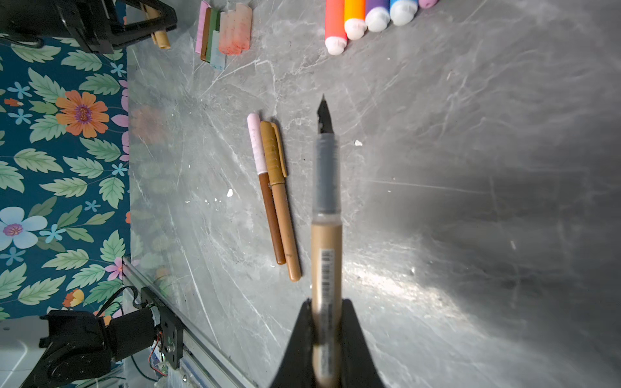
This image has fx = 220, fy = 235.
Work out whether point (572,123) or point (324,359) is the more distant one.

point (572,123)

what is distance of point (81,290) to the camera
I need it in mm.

555

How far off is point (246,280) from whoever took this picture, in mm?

243

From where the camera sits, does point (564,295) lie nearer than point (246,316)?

Yes.

